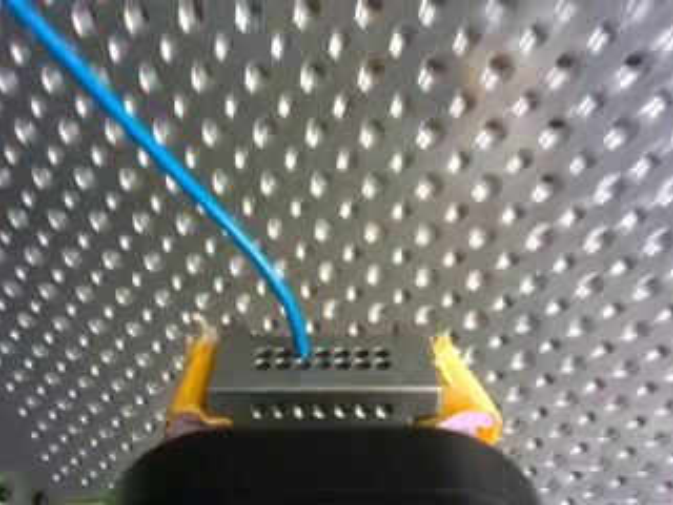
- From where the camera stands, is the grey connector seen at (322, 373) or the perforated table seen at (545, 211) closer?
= grey connector
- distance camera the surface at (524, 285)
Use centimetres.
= 25.0
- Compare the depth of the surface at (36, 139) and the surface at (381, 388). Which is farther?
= surface at (36, 139)
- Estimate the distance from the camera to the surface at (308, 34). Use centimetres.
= 21.0
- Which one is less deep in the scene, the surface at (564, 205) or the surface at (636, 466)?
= surface at (564, 205)
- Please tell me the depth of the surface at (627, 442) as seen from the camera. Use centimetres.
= 28.6
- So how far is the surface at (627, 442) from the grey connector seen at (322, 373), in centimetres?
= 22.6
